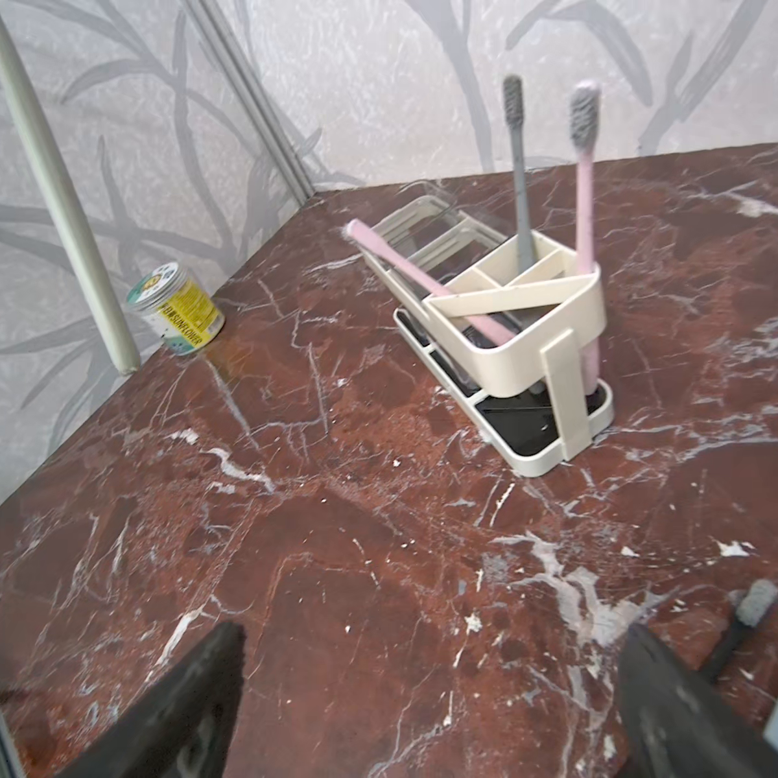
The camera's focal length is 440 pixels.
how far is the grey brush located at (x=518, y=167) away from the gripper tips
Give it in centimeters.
My estimate: 23.4 centimeters.
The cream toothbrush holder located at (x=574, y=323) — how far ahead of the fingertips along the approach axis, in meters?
0.157 meters ahead.
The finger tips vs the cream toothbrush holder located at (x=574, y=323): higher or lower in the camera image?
In the camera image, the finger tips appear lower than the cream toothbrush holder located at (x=574, y=323).
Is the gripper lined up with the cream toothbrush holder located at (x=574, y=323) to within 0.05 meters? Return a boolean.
False
